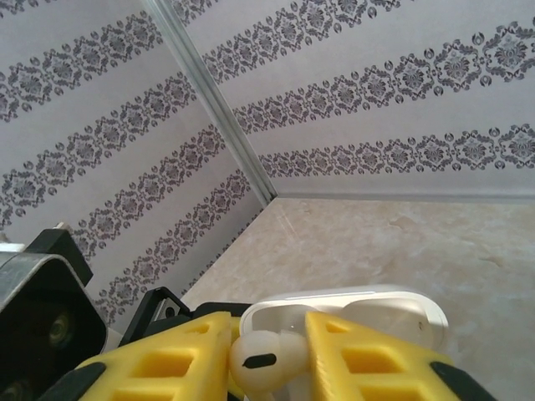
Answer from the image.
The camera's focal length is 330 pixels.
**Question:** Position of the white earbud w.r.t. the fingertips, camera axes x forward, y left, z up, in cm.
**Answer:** (-1.6, 0.3, -0.3)

